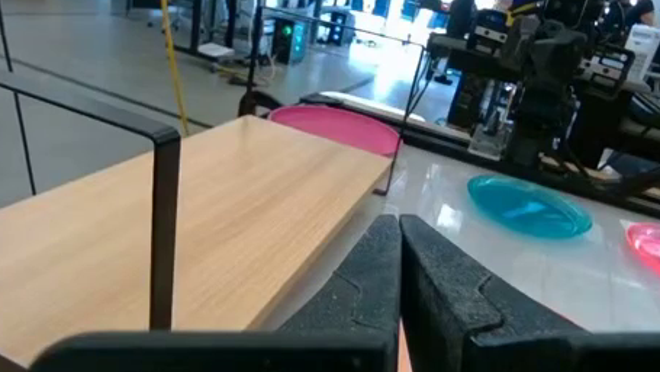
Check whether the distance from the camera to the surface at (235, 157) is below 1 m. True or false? True.
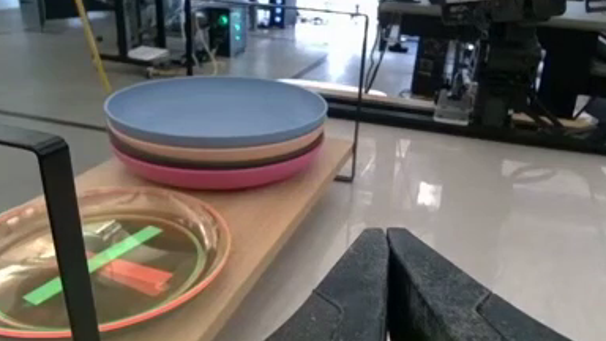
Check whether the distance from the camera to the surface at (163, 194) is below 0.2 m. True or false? False.
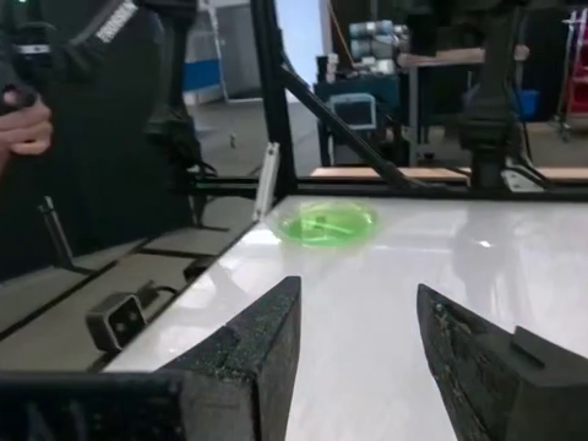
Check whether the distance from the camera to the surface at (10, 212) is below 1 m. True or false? False.
